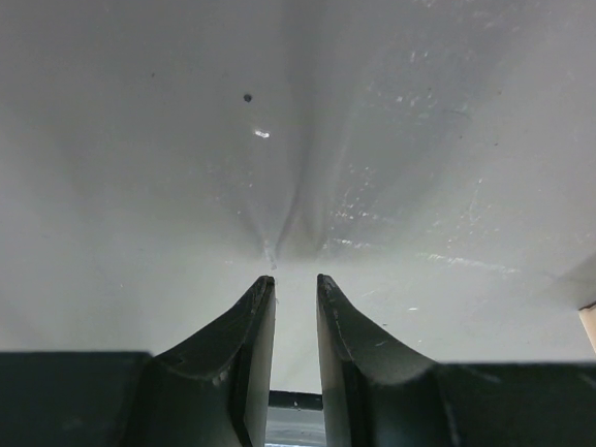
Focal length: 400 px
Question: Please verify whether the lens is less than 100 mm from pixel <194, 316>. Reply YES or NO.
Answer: NO

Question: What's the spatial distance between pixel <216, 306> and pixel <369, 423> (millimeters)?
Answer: 146 mm

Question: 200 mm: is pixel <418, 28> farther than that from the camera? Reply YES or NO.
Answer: NO

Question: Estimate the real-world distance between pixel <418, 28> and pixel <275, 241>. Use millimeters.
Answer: 85 mm

